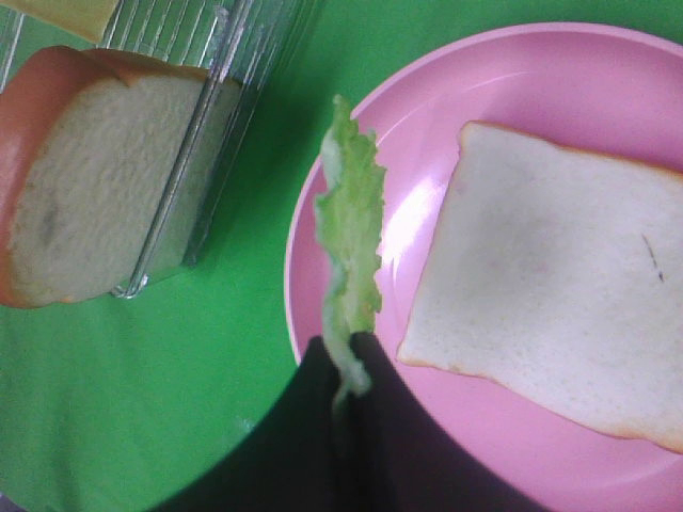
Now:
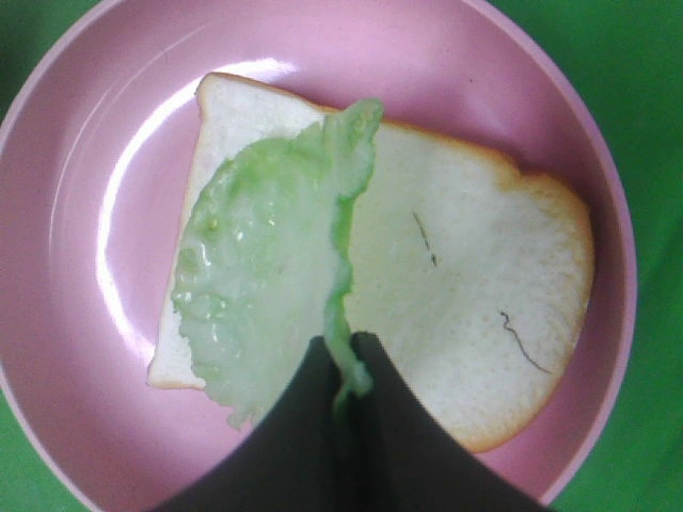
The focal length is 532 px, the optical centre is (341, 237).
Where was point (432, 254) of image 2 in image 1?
[660, 271]
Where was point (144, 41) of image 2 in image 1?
[419, 98]
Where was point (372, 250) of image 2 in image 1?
[603, 265]
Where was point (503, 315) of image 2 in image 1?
out of view
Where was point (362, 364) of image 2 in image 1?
on the gripper
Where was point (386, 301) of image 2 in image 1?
[613, 309]
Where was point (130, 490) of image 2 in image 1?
hidden
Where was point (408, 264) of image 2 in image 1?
[635, 278]
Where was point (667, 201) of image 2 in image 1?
out of view
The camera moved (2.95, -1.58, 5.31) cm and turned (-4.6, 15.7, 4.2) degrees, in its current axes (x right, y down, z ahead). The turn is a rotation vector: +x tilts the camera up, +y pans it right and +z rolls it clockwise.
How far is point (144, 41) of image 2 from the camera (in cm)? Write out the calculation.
Same point in image 1: (419, 98)
Lens distortion: small
With the camera's turn undone = (419, 98) rotated by (4.6, -15.7, -4.2) degrees = (260, 51)
Disparity in x = 260 - 144 = 116 px
Pixels from centre = 260 - 341 = -81 px
Depth = (focal length * move right - pixels from centre * move ahead) / disparity = (532 * 2.95 - (-81) * 5.31) / 116 = (1569.4 - (-430.11)) / 116 = 1999.51 / 116 = 17.2 cm
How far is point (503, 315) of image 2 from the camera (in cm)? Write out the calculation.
Same point in image 1: out of view, so can't triangulate
Depth ≈ 16.3 cm
